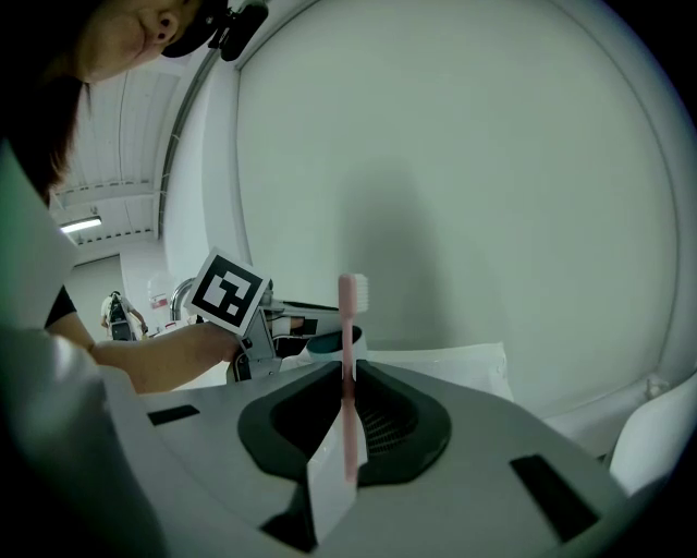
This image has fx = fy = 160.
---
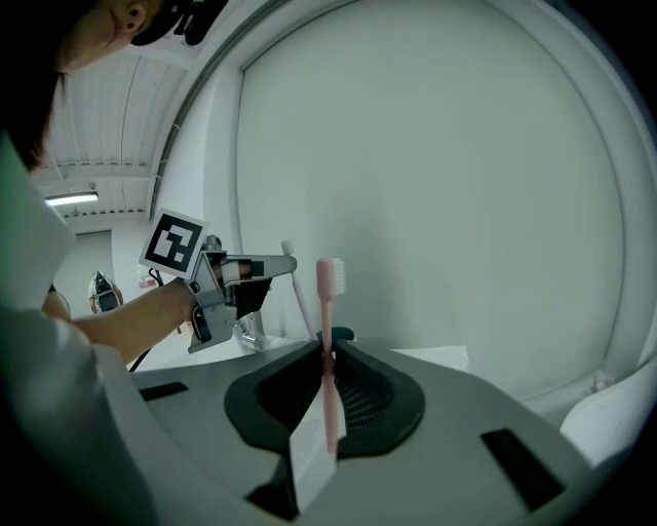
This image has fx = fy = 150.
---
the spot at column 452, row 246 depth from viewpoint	0.30 m
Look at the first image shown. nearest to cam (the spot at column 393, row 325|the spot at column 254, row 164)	the spot at column 393, row 325
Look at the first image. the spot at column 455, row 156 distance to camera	0.25 m
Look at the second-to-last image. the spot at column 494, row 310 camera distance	0.27 m
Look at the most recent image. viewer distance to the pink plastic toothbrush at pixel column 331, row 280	0.10 m
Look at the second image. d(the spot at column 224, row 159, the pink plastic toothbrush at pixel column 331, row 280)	0.88 m
